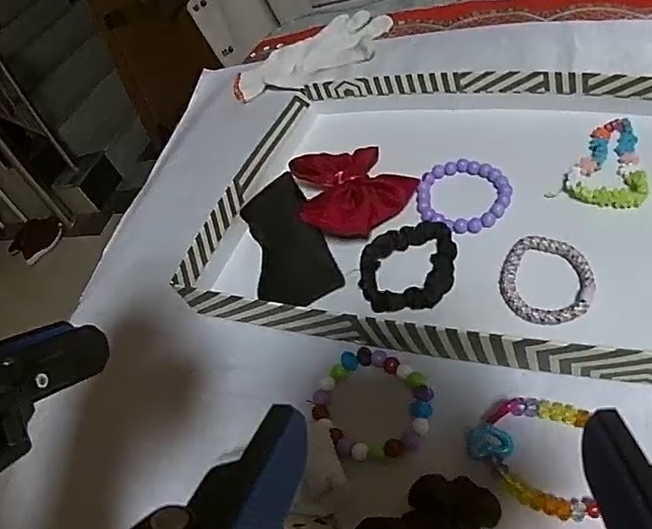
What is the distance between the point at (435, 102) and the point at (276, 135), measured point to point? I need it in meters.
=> About 0.136 m.
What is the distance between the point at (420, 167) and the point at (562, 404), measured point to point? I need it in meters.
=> About 0.209 m.
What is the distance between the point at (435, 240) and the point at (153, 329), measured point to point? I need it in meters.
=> About 0.223 m.
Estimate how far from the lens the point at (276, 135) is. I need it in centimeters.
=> 43.6 cm.
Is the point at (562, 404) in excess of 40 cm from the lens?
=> Nope.
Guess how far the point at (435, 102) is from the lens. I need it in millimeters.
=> The camera is 413 mm from the point at (435, 102).
